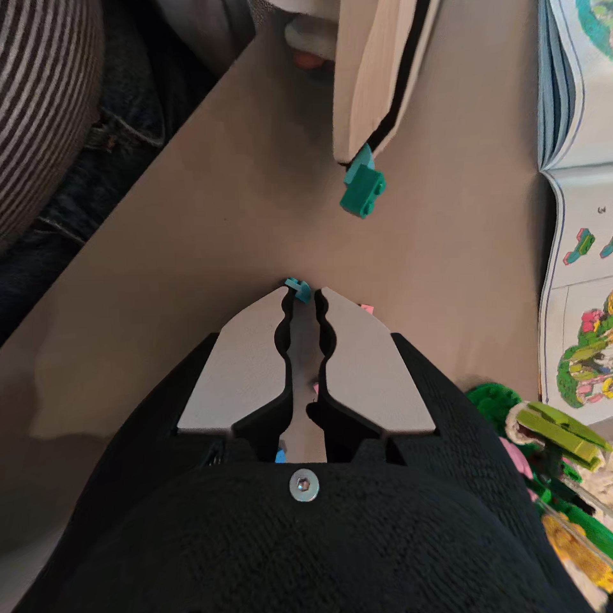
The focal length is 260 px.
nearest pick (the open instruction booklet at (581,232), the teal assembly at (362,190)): teal assembly
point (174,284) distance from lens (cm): 13.7
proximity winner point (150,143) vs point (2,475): point (2,475)
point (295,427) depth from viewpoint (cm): 16.0
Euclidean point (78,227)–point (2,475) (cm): 14.7
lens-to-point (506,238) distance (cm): 16.8
